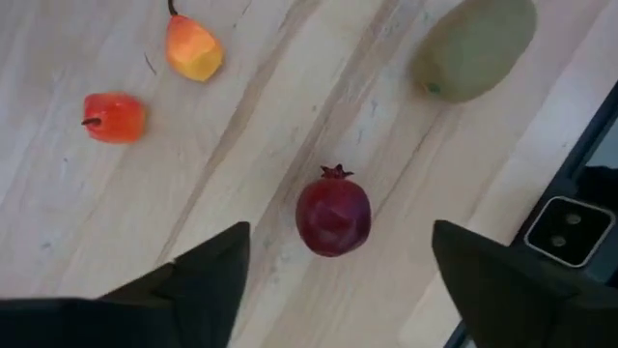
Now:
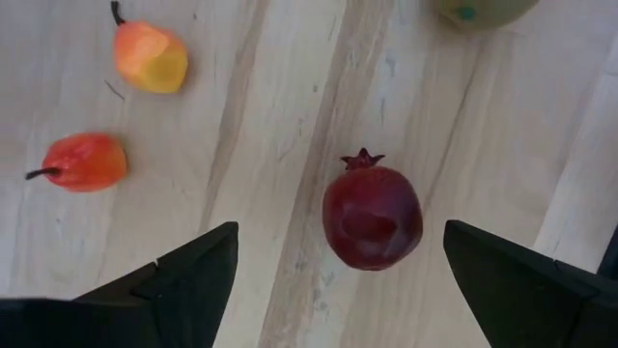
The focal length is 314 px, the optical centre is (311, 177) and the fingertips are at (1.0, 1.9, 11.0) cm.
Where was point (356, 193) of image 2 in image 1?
[328, 196]
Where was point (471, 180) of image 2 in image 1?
[411, 205]
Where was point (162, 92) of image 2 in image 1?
[193, 78]
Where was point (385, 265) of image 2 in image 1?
[337, 254]
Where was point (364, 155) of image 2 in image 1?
[339, 169]
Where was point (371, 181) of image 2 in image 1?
[340, 189]
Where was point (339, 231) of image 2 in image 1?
[309, 222]
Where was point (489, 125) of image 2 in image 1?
[432, 168]
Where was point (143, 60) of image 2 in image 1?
[192, 52]
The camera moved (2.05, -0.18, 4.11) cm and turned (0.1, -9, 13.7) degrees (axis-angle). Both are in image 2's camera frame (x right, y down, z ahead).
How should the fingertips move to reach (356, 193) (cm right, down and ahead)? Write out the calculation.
Match in image 1: (328, 196)
Lens distortion: small
With the camera's turn undone = (328, 196) rotated by (-0.1, 9, -13.7) degrees = (382, 186)
Shift in x = 382 − 356 = 26 px
Pixels from centre = 382 − 311 = 71 px
Depth = (focal length × move right − pixels from centre × move ahead) ÷ shift = (314 × 2.05 − 71 × 4.11) ÷ 26 = (643.7 − 291.81) ÷ 26 = 351.89 ÷ 26 = 13.5 cm
Right of the camera = (x − centre x) × depth ÷ focal length = (356 − 311) × 13.5 ÷ 314 = 1.9 cm
Down from the camera = (y − centre y) × depth ÷ focal length = (193 − 177) × 13.5 ÷ 314 = 0.7 cm
From the fingertips = (right, down, depth) − fingertips = (1.9, 0.7, 13.5) − (1.0, 1.9, 11.0) = (0.9, -1.2, 2.5) cm
Would closing now pinch that exact spot? no
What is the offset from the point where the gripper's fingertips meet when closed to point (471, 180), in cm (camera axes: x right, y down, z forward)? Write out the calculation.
Match in image 1: (411, 205)
Lens distortion: small
With the camera's turn undone = (411, 205) rotated by (-0.1, 9, -13.7) degrees = (472, 175)
Shift in y = 175 − 180 = -5 px, too small to triangulate
Depth by eye ≈ 17.1 cm
Right of the camera = (x − centre x) × depth ÷ focal length = (471 − 311) × 17.1 ÷ 314 = 8.7 cm
Down from the camera = (y − centre y) × depth ÷ focal length = (180 − 177) × 17.1 ÷ 314 = 0.2 cm
From the fingertips = (right, down, depth) − fingertips = (8.7, 0.2, 17.1) − (1.0, 1.9, 11.0) = (7.7, -1.7, 6.1) cm
Would closing now pinch that exact spot? no
